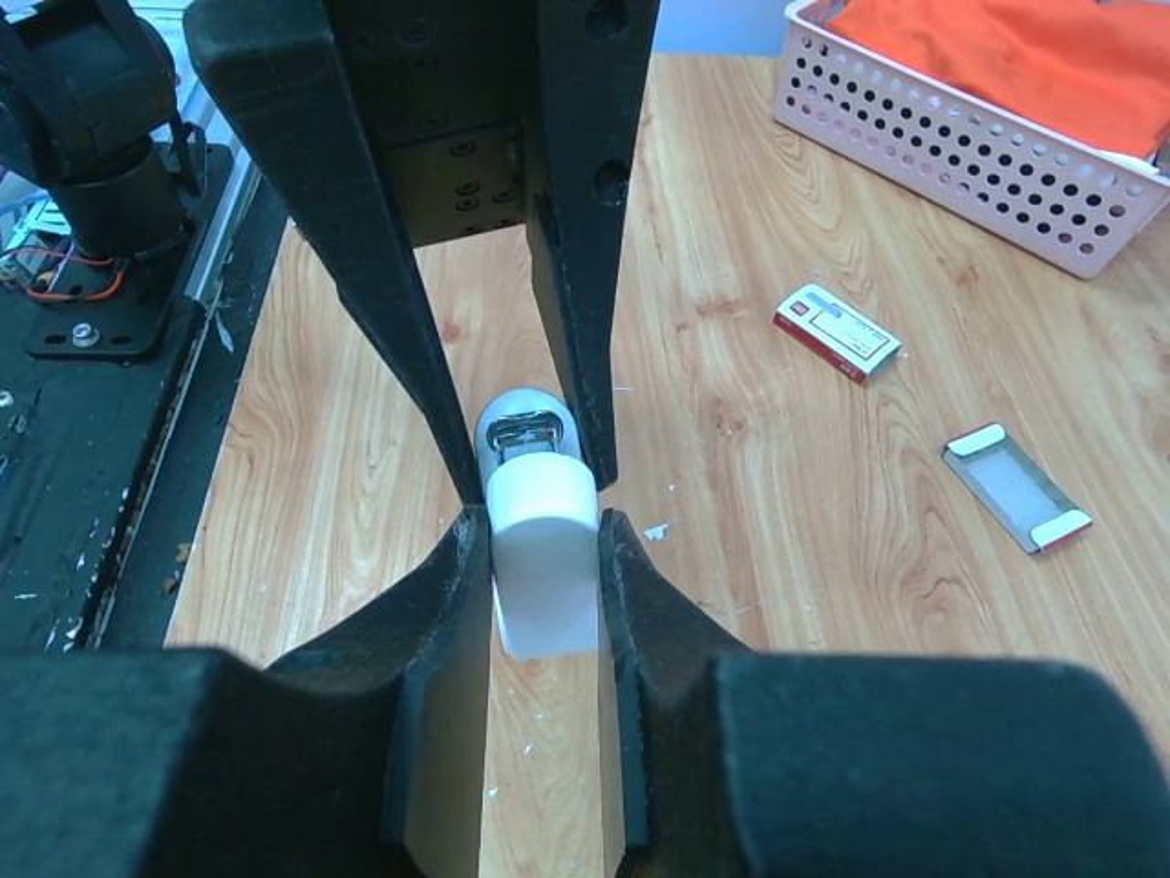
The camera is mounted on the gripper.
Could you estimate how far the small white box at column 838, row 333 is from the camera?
42.9cm

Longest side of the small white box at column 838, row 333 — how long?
6.8cm

